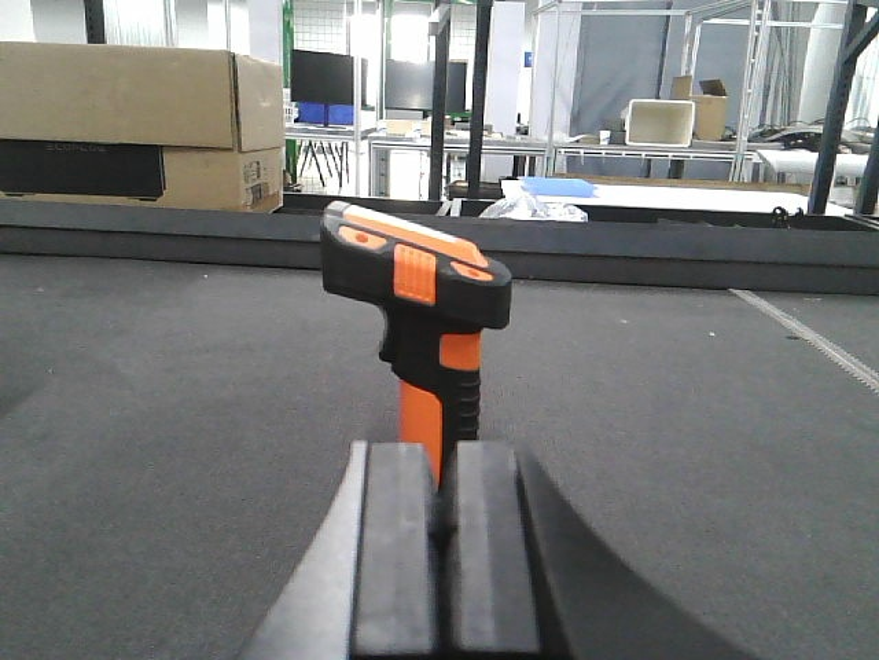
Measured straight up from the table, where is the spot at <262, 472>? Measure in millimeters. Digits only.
0
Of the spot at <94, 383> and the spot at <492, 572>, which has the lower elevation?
spot at <94, 383>
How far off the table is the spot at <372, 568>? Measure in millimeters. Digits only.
187
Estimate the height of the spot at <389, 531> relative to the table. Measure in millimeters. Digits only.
188
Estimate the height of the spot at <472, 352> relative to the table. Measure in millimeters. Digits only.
115
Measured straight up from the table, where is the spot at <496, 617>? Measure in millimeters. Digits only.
187
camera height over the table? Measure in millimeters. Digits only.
245
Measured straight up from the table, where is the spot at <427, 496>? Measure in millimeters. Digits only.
189
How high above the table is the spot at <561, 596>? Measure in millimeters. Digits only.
192
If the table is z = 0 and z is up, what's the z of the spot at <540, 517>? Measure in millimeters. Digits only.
189
